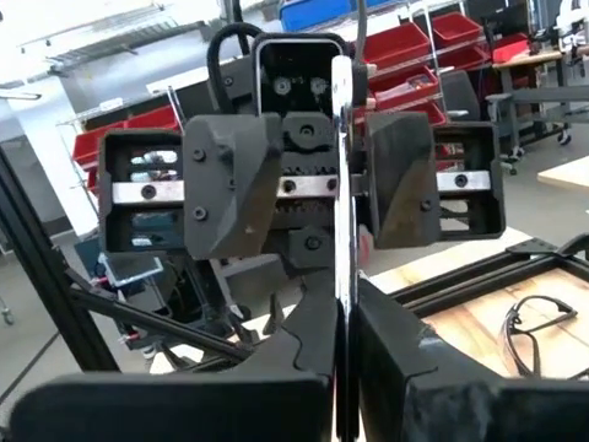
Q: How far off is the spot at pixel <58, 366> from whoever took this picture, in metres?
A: 2.864 m
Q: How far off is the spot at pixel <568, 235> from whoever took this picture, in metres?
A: 2.357 m
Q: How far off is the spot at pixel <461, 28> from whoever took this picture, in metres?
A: 3.650 m
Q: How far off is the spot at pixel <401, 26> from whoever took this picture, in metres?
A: 3.282 m
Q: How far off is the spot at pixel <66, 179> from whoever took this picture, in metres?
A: 4.652 m
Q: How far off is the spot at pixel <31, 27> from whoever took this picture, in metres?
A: 4.101 m
